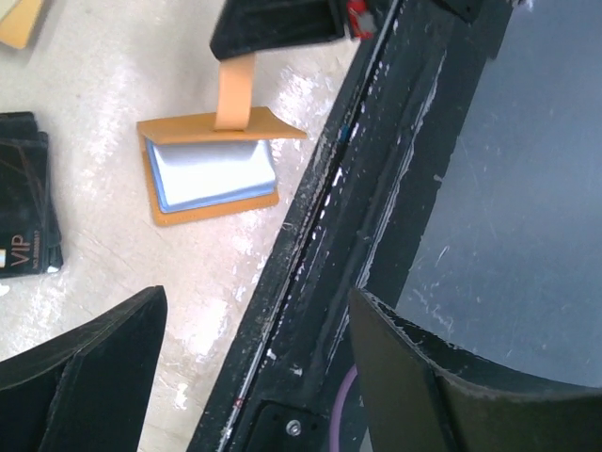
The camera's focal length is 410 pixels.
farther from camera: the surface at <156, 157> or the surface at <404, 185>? Looking at the surface at <156, 157> and the surface at <404, 185>, the one further back is the surface at <404, 185>.
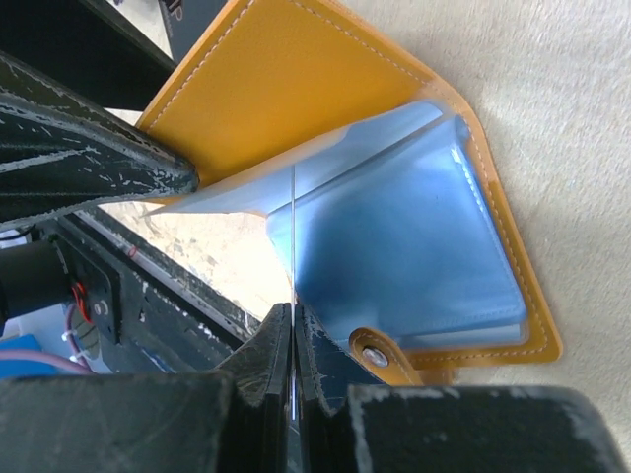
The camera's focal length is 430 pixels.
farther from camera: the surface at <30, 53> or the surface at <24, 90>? Looking at the surface at <30, 53> and the surface at <24, 90>, the one further back is the surface at <30, 53>.
